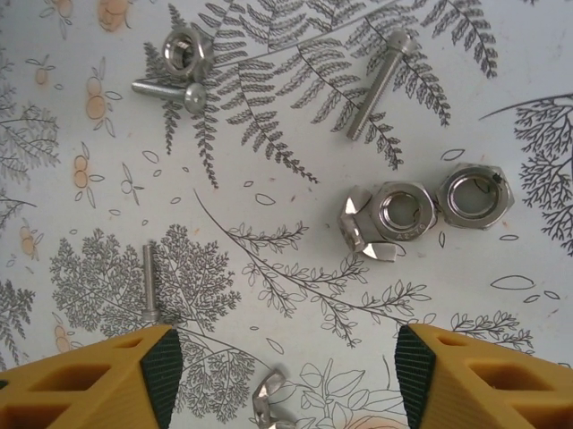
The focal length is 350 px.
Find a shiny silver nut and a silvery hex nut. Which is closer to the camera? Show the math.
Shiny silver nut: at (188, 48), depth ~ 14.0 cm
Silvery hex nut: at (492, 174), depth ~ 9.8 cm
Depths: 9.8 < 14.0
Closer: silvery hex nut
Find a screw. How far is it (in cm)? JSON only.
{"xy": [400, 45], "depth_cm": 10.5}
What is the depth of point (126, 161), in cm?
16.4
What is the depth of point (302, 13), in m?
0.12
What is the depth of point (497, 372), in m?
0.07
